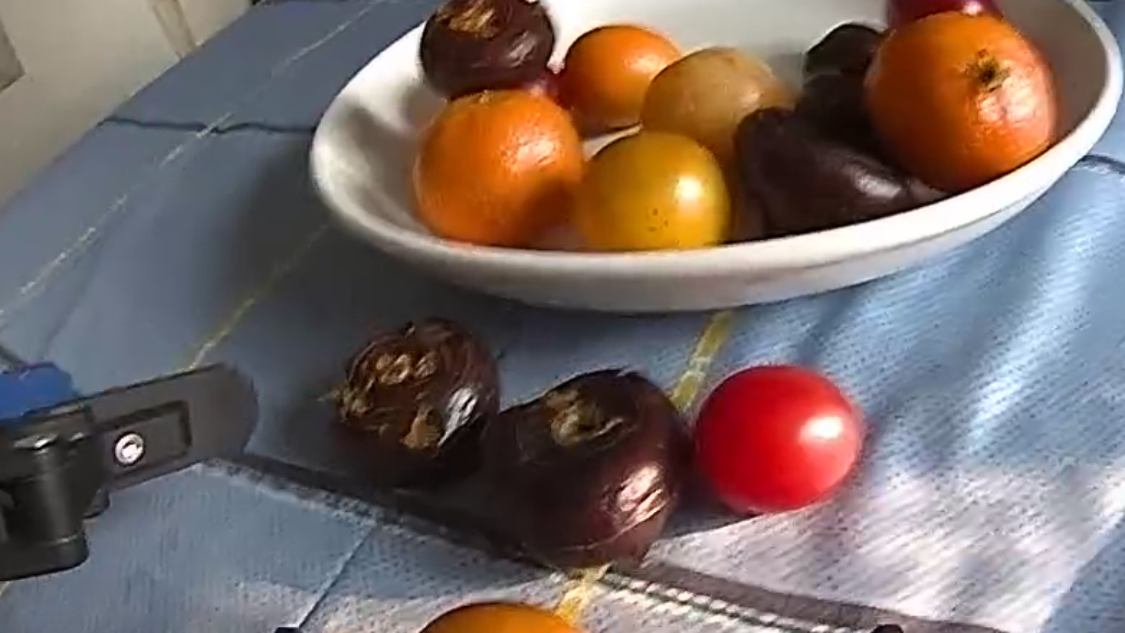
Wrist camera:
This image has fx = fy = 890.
Q1. Reading the scene right to left like a line of text, which comes first, the dark wrinkled fruit located at x=590, y=465 or the small red tomato located at x=774, y=433?
A1. the small red tomato

Q2. Imagine looking back at the camera from the far side of the scene. Would the small red tomato located at x=774, y=433 be on your left or right compared to the dark wrinkled fruit located at x=590, y=465?
A2. left

